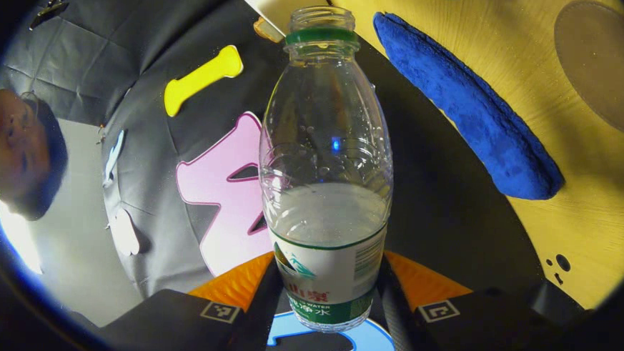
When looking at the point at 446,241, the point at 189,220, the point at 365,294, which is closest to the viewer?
the point at 365,294

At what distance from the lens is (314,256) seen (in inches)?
3.55

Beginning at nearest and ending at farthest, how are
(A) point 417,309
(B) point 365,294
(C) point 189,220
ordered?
(A) point 417,309, (B) point 365,294, (C) point 189,220

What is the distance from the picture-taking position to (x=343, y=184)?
8.5 centimetres

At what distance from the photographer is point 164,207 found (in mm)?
569

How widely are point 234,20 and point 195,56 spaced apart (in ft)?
0.479

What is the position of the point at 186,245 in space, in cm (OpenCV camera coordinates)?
(-33.9, 22.7, 53.3)

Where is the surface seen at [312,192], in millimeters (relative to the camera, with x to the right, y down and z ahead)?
(0, 7, 86)

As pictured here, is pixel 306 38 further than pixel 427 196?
No

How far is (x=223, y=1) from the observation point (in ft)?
1.185

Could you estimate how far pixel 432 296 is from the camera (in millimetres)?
79

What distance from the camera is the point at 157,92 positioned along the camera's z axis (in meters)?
0.534

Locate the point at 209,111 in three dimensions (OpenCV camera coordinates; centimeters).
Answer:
(-25.3, -16.8, 49.9)

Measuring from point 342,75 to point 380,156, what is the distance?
0.129 ft

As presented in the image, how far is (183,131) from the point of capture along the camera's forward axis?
1.753ft

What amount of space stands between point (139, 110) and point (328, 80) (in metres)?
0.849

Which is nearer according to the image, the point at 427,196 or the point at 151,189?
the point at 427,196

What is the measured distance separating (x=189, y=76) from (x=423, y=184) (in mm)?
609

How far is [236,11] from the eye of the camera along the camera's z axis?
0.378 metres

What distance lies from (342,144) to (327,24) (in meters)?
0.057

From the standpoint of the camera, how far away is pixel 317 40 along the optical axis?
74 millimetres

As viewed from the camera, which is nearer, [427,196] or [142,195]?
[427,196]

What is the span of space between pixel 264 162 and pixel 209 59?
526 millimetres
